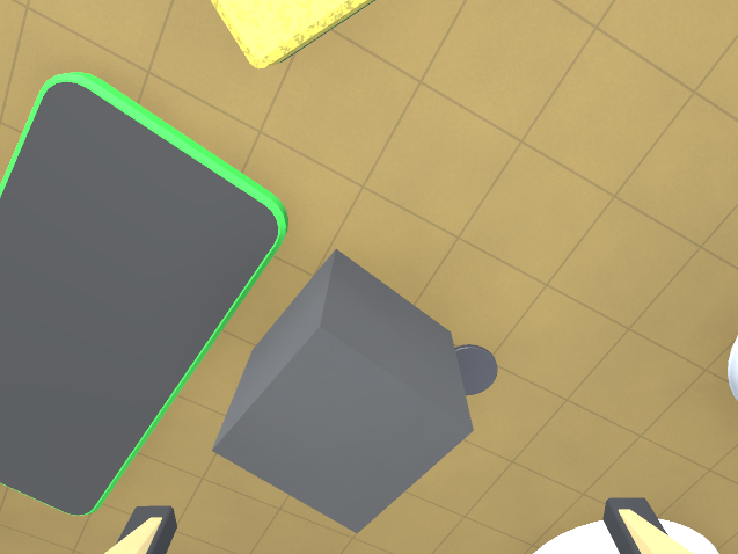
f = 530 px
In this picture, how far from the camera is the coin located at [476, 367]? Tell me briefly. About 7.2 inches from the camera.
please estimate depth for the phone located at [110, 283]
Answer in a sentence. The phone located at [110, 283] sits about 6.5 inches away.
whats closer to the camera pixel [543, 336] or the block located at [346, 396]
Tell me briefly. The block located at [346, 396], I think.
